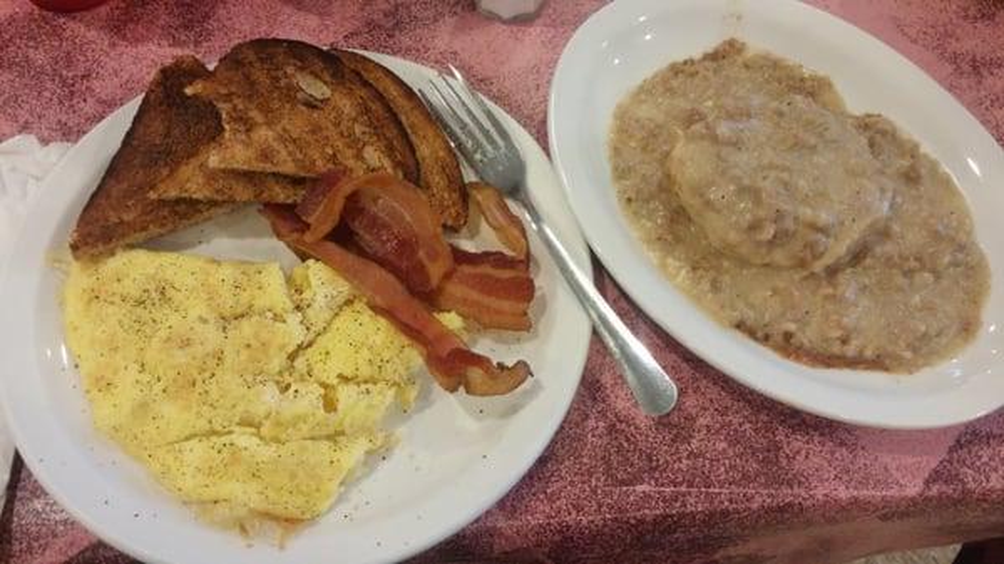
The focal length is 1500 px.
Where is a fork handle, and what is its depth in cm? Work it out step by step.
Pixel: (609, 325)
Opposite edges: (521, 191), (668, 412)
Size in pixels = √((668 − 521)² + (412 − 191)²) = 265 px
Actual size ≈ 11.3 cm
Distance from the camera = focal length × actual size / size in pixels = 1500 × 11.3 / 265 = 64.0 cm
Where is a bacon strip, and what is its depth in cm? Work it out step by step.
Pixel: (402, 312)
Opposite edges: (265, 208), (506, 392)
Size in pixels = √((506 − 265)² + (392 − 208)²) = 303 px
Actual size ≈ 12.3 cm
Distance from the camera = focal length × actual size / size in pixels = 1500 × 12.3 / 303 = 60.9 cm
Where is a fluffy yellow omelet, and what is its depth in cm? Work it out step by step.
Pixel: (238, 377)
Opposite edges: (64, 320), (389, 437)
Size in pixels = √((389 − 64)² + (437 − 320)²) = 345 px
Actual size ≈ 13.7 cm
Distance from the camera = focal length × actual size / size in pixels = 1500 × 13.7 / 345 = 59.6 cm
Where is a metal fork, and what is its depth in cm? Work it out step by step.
Pixel: (512, 183)
Opposite edges: (439, 79), (666, 410)
Size in pixels = √((666 − 439)² + (410 − 79)²) = 401 px
Actual size ≈ 17.8 cm
Distance from the camera = focal length × actual size / size in pixels = 1500 × 17.8 / 401 = 66.6 cm
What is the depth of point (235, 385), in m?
0.59
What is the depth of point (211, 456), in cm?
57.7
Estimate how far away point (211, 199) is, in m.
0.64
